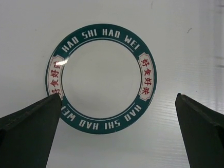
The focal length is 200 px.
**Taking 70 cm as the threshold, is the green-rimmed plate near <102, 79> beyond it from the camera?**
no

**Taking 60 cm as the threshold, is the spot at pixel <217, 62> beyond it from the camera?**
no

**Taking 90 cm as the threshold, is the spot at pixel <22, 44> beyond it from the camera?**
no

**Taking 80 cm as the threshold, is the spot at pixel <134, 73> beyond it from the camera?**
no

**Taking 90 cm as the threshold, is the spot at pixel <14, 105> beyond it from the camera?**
no

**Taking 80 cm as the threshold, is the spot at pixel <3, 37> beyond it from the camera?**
no

